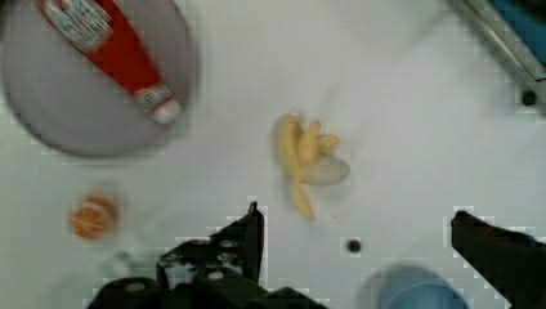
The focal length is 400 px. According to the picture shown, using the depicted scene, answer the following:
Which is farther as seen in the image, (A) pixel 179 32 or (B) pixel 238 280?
(A) pixel 179 32

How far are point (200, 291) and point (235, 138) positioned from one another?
40.4 centimetres

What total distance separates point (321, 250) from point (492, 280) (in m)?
0.356

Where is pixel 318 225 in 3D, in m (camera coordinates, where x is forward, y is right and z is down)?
(0.489, 0.049, 0.093)

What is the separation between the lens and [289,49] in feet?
1.693

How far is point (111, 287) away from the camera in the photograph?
96mm

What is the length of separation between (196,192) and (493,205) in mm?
369

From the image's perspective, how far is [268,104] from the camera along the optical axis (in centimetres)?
50.4

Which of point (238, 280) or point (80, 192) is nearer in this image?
point (238, 280)

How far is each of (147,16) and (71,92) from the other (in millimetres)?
129

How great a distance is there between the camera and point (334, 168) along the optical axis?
494 millimetres

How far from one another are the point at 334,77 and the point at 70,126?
331 mm

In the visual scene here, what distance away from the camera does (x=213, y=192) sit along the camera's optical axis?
492mm

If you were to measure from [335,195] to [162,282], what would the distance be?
15.78 inches

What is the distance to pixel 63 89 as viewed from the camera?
478 mm

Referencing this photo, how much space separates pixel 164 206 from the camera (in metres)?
0.487

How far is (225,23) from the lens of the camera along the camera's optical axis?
0.509 m

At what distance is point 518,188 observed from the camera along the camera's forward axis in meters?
0.497

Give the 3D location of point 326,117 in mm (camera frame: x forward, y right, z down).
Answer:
(503, 60, -41)

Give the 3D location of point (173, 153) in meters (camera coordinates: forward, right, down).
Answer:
(0.491, -0.131, 0.004)
